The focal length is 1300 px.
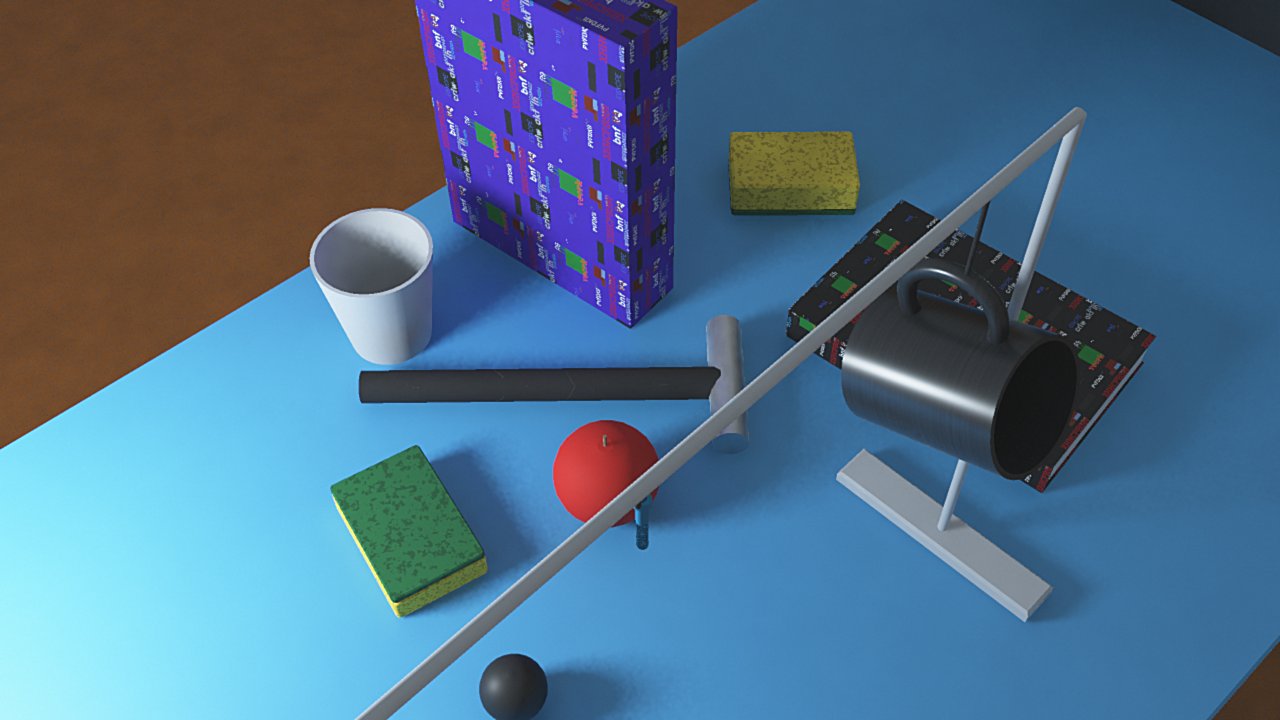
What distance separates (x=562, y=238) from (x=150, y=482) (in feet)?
1.146

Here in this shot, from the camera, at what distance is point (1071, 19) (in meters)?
1.254

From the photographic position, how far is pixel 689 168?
3.706 feet

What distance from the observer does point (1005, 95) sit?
1186mm

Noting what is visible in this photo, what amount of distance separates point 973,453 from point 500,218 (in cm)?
51.6

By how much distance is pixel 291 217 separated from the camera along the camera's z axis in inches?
77.52

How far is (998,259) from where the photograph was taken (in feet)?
3.330

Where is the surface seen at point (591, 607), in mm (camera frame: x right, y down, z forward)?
(-32, 165, 866)

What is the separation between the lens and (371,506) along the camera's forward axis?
2.906 feet

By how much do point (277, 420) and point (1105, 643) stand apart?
0.602 m

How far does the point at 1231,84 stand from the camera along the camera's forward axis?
1192 millimetres

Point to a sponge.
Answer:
(409, 530)

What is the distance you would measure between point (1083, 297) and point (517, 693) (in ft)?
1.716

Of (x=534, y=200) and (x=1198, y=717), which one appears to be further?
(x=534, y=200)

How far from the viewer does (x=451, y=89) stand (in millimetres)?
961

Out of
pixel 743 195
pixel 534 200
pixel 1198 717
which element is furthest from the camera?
pixel 743 195

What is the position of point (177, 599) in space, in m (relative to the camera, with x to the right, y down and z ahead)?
(-0.311, 0.161, 0.873)

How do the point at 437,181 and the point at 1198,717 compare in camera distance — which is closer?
the point at 1198,717

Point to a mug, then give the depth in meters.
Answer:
(961, 373), 0.623 meters
